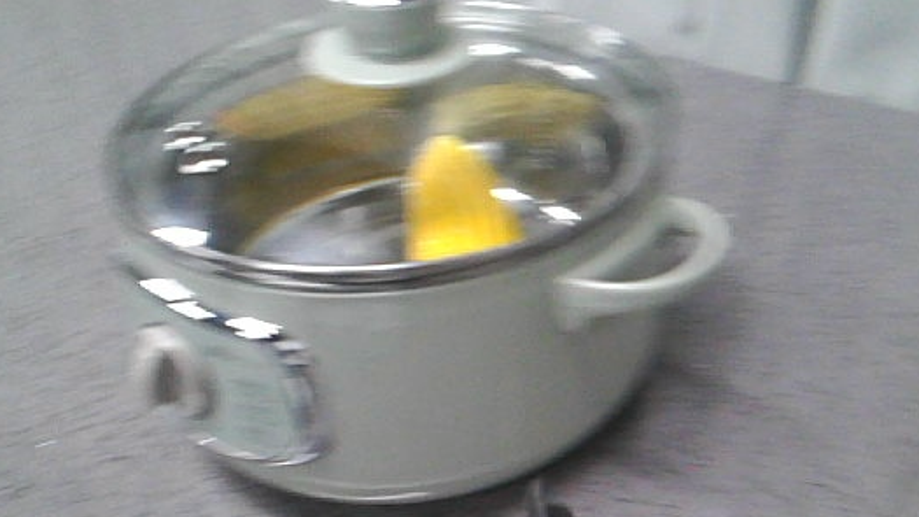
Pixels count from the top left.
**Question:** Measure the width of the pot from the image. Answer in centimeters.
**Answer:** 25.2 centimetres

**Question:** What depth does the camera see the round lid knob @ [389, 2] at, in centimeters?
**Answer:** 32.7 centimetres

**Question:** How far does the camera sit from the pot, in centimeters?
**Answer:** 31.0 centimetres

